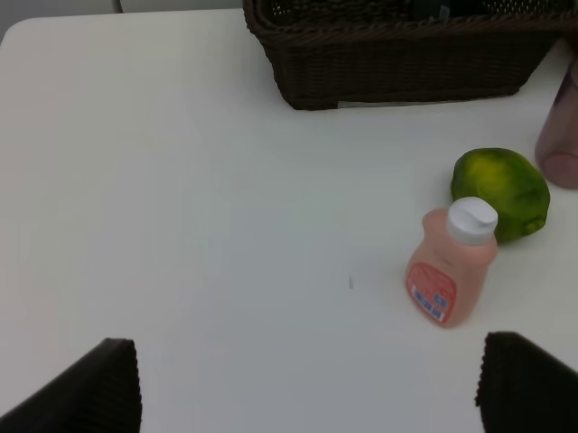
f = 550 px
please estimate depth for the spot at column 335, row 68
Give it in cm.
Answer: 47.7
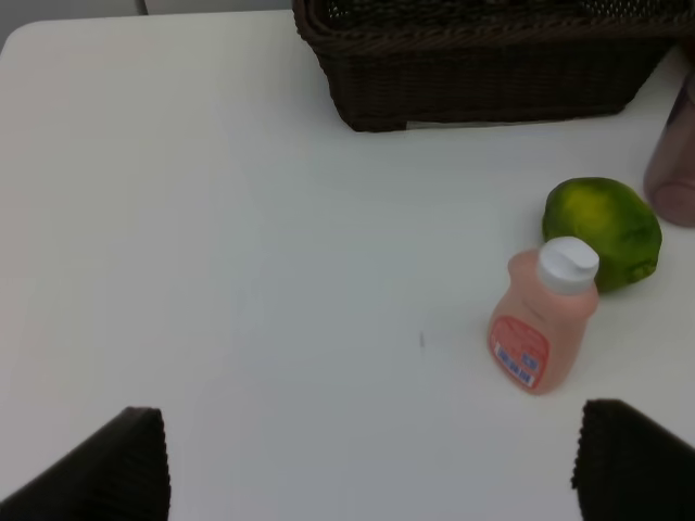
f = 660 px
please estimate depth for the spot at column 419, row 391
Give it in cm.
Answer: 39.3
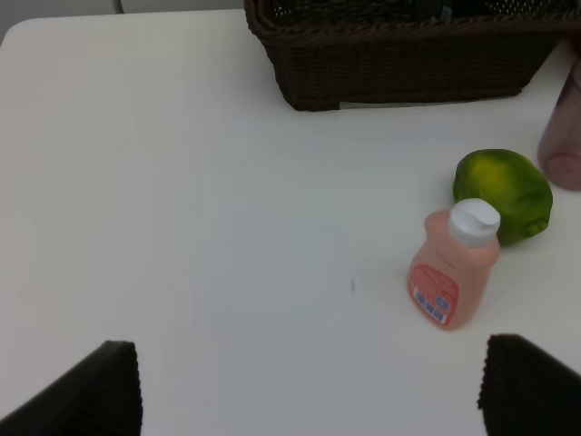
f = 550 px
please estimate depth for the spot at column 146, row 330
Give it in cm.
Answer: 39.7
